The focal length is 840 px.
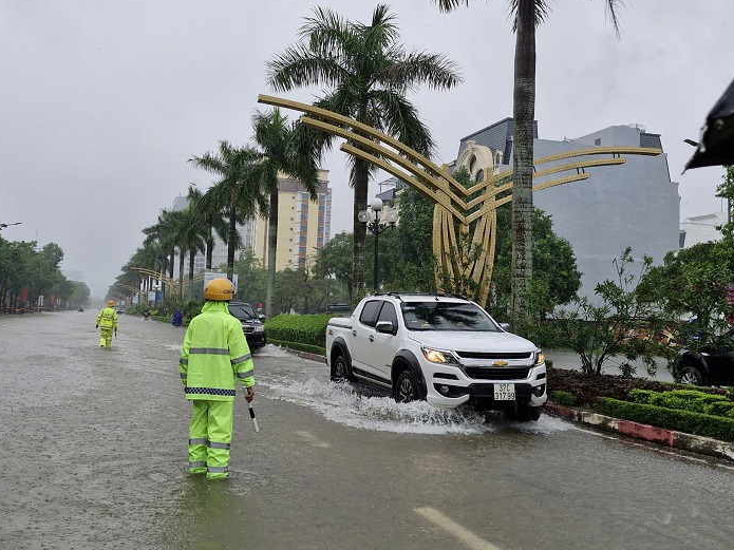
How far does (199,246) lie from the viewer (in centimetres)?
7169

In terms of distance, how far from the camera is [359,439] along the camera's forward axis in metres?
9.13

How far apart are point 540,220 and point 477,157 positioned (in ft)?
52.4

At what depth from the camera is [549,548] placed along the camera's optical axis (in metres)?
5.21

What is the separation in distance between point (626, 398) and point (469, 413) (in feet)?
7.83

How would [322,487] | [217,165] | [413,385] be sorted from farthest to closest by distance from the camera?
1. [217,165]
2. [413,385]
3. [322,487]

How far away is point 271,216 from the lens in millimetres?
40708

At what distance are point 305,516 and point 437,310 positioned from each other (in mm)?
6826

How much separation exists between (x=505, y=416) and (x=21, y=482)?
6677mm

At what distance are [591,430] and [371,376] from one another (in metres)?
3.18

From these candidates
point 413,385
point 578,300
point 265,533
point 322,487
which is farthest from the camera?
point 578,300

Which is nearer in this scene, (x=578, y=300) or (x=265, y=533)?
(x=265, y=533)

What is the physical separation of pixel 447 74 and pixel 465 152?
41.6m

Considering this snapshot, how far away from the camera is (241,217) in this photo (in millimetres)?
52141

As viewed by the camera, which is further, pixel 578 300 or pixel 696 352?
pixel 578 300

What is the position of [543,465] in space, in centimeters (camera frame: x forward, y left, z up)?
(807, -166, -179)

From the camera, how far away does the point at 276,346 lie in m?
31.4

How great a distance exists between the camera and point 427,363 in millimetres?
10412

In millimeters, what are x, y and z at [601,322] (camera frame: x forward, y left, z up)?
(13394, -3699, -741)

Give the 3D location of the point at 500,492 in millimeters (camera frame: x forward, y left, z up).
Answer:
(6768, -1052, -1721)

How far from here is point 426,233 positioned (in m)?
50.5

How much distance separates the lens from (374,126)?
26011 millimetres
